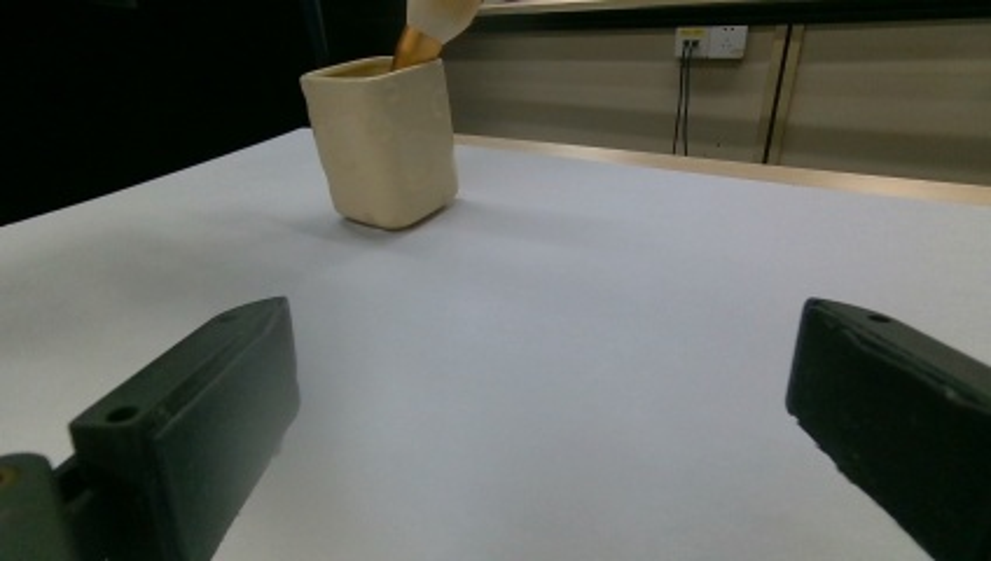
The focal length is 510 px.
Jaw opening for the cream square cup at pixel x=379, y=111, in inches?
The cream square cup at pixel x=379, y=111: about 4in.
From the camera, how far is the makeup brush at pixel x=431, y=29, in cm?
It's about 33cm away.
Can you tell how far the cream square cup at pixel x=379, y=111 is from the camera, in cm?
Its depth is about 32cm.
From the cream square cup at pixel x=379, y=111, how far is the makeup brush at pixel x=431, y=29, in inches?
Around 3in.
